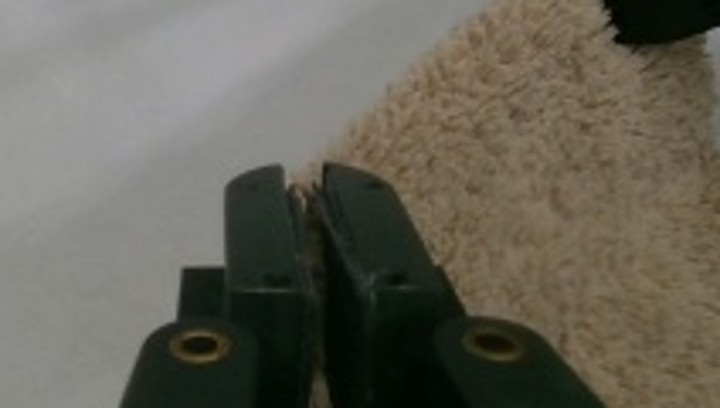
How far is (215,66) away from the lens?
0.593 feet

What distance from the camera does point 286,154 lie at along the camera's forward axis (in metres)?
0.175

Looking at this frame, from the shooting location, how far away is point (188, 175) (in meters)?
0.161

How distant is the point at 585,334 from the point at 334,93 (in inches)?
3.19

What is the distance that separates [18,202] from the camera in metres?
0.143

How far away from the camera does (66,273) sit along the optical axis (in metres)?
0.139

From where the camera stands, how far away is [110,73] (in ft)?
0.552

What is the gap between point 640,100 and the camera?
0.173 meters

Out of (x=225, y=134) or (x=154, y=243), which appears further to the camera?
(x=225, y=134)

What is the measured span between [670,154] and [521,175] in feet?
0.154

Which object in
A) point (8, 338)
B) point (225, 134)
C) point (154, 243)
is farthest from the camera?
point (225, 134)

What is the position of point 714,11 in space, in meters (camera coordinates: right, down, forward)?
(0.067, -0.037, 0.155)

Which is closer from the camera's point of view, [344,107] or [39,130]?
[39,130]

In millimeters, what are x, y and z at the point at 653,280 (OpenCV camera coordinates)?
(63, 17, 177)

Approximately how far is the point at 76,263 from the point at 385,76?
0.322 ft

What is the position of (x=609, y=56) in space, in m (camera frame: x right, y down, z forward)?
(0.051, -0.031, 0.164)

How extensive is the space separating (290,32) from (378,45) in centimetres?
2.5

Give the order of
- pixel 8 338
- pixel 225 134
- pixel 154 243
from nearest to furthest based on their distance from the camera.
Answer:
pixel 8 338 < pixel 154 243 < pixel 225 134

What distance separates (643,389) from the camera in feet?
0.541

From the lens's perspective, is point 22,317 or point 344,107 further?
point 344,107

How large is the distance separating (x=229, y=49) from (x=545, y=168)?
0.081 meters

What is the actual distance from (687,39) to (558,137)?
37mm

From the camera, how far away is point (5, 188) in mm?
143
